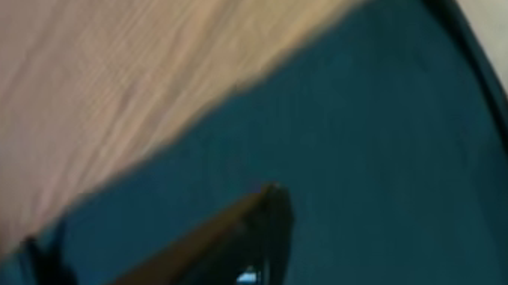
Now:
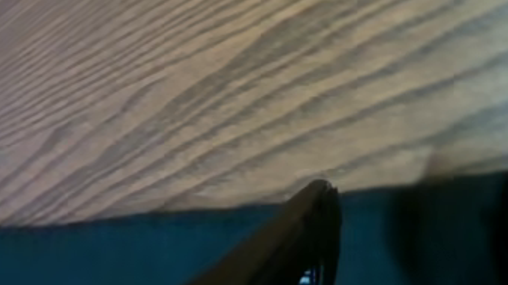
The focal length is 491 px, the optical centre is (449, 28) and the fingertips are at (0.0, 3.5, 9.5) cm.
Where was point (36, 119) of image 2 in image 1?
[105, 95]
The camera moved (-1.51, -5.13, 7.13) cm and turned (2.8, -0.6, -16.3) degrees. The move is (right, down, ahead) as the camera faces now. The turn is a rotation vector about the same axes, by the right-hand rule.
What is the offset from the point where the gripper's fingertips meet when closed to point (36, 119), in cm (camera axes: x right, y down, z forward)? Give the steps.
Match in image 1: (105, 95)
Lens distortion: small
With the camera's turn undone = (105, 95) rotated by (-2.8, 0.6, 16.3) degrees = (103, 20)
Disparity in y = 20 - 119 = -99 px
Pixels from centre = 20 - 28 = -8 px
Depth = (focal length × move down - pixels from centre × move ahead) / disparity = (491 × (-5.13) - (-8) × 7.13) / (-99) = (-2518.83 - (-57.04)) / (-99) = -2461.79 / (-99) = 24.9 cm
Right of the camera ≈ -21.2 cm
Down from the camera ≈ 4.7 cm
From the fingertips = (right, down, depth) - fingertips = (-21.2, 4.7, 24.9) - (0.0, 3.5, 9.5) = (-21.2, 1.2, 15.4) cm
Between the fingers? no
